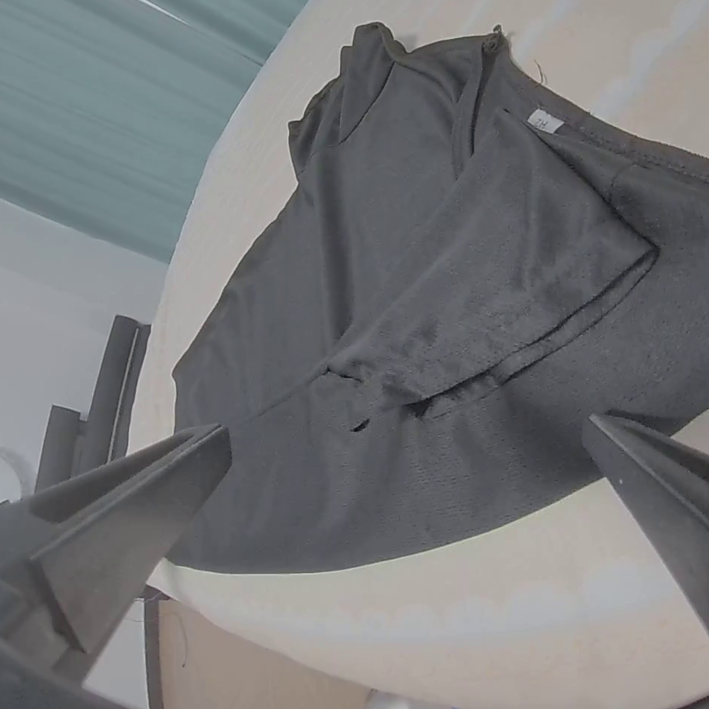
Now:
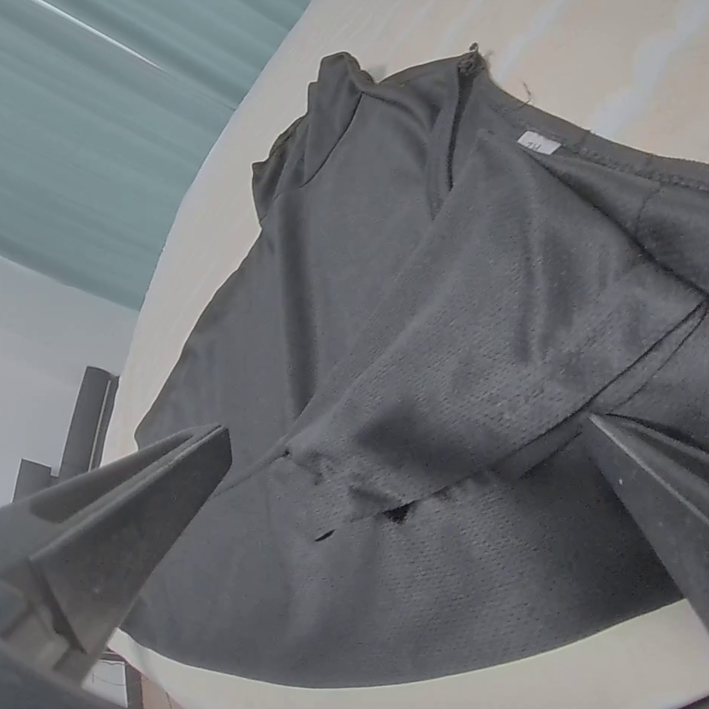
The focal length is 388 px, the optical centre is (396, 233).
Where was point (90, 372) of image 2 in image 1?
[119, 321]
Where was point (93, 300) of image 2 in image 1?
[121, 252]
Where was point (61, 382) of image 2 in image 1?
[91, 330]
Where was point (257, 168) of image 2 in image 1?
[293, 126]
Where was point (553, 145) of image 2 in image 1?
[558, 123]
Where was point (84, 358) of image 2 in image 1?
[113, 308]
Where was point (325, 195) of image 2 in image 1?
[359, 154]
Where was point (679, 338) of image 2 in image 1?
[634, 278]
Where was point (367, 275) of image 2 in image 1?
[398, 225]
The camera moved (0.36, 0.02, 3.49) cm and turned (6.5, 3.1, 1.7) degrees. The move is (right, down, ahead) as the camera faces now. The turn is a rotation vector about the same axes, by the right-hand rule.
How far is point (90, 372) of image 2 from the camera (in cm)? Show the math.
In image 1: (119, 321)
Lens distortion: too large to triangulate
Depth by eye ~ 184.1 cm
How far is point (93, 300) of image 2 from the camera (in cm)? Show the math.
In image 1: (121, 252)
Lens distortion: too large to triangulate
Depth by eye ~ 215.1 cm
